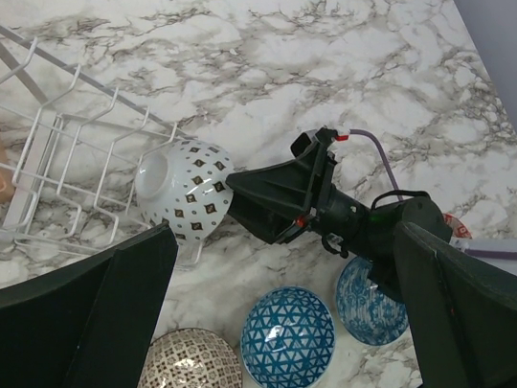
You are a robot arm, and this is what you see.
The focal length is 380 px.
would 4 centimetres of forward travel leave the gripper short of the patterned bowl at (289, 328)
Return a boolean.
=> true
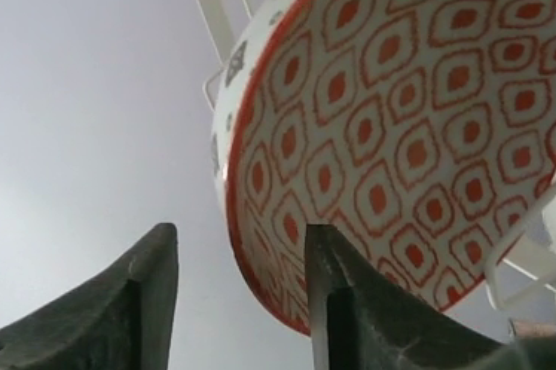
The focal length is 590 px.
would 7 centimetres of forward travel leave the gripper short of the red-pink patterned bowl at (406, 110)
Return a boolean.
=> false
